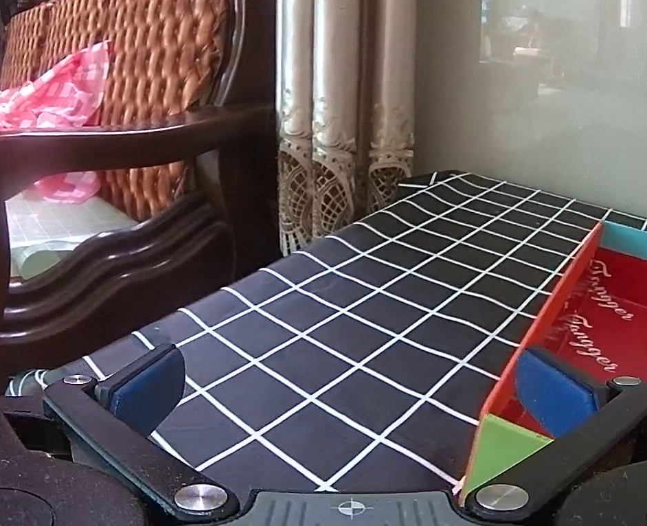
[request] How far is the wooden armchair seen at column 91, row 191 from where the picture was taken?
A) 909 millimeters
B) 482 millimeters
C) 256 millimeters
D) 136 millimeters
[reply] A)
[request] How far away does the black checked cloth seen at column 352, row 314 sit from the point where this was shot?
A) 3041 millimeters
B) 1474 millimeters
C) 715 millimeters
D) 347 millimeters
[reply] D)
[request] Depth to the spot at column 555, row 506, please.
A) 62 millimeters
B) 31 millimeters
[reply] A)
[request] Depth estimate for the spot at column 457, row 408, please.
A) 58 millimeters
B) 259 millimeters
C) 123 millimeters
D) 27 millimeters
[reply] B)
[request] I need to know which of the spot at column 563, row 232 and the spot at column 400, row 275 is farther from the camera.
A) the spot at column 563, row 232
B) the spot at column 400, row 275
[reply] A)
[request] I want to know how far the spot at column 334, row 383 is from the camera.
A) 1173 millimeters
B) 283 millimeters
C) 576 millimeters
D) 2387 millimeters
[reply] B)
